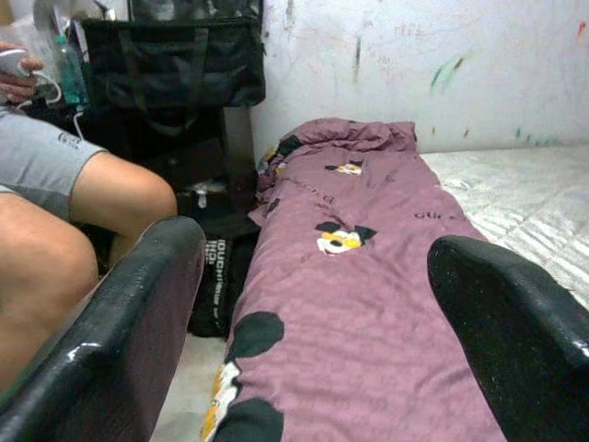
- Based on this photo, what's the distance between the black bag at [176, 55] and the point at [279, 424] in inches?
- approx. 35.3 inches
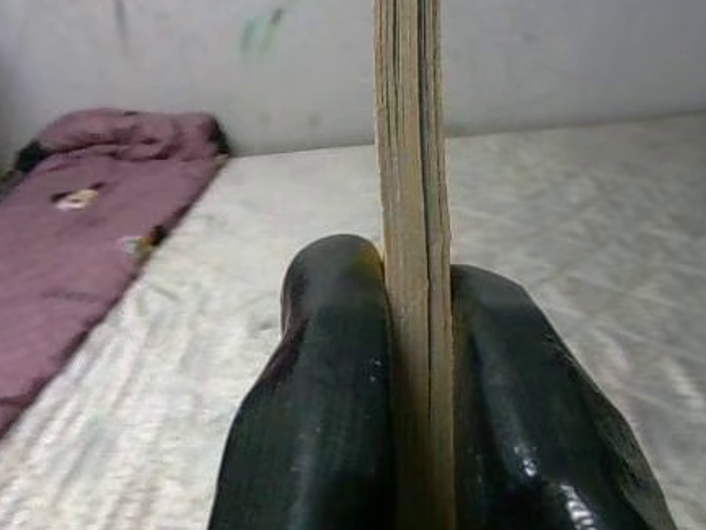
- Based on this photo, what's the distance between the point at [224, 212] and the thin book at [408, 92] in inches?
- approx. 47.9 inches
